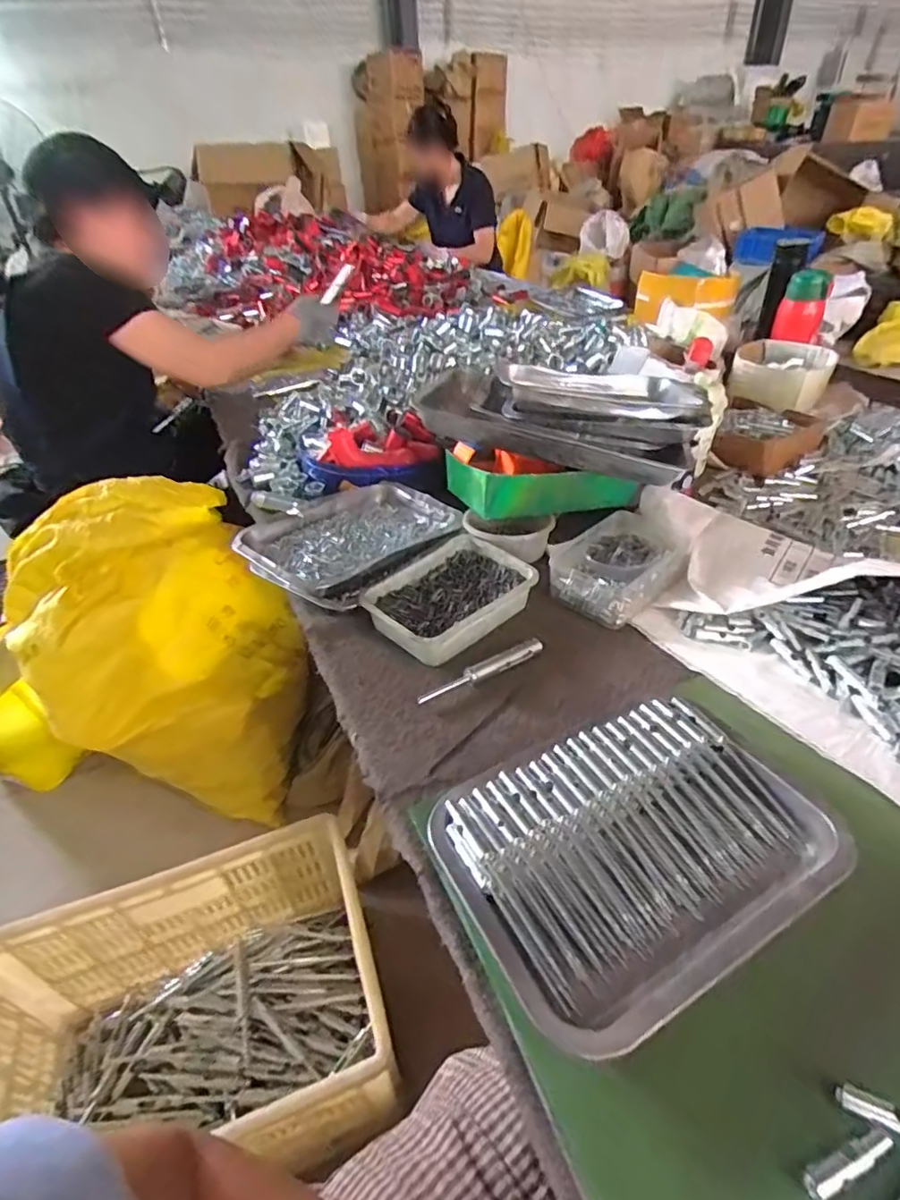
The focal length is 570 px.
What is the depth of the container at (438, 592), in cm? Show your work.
Edges: (387, 639), (515, 556)
True size ≈ 17.1 cm
Size in pixels = √((515 - 387)² + (639 - 556)²) = 153 px
Depth = focal length · true size / size in pixels = 570 · 17.1 / 153 = 63.7 cm
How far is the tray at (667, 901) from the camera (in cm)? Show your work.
Edges: (525, 1014), (801, 792)
True size ≈ 24.6 cm
Size in pixels = √((801 - 525)² + (1014 - 792)²) = 354 px
Depth = focal length · true size / size in pixels = 570 · 24.6 / 354 = 39.6 cm
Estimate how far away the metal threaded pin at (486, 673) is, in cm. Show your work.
Edges: (416, 701), (543, 643)
True size ≈ 13.8 cm
Size in pixels = √((543 - 416)² + (701 - 643)²) = 140 px
Depth = focal length · true size / size in pixels = 570 · 13.8 / 140 = 56.2 cm
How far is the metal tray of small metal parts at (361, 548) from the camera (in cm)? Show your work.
Edges: (266, 580), (456, 511)
True size ≈ 25.6 cm
Size in pixels = √((456 - 266)² + (580 - 511)²) = 202 px
Depth = focal length · true size / size in pixels = 570 · 25.6 / 202 = 72.2 cm
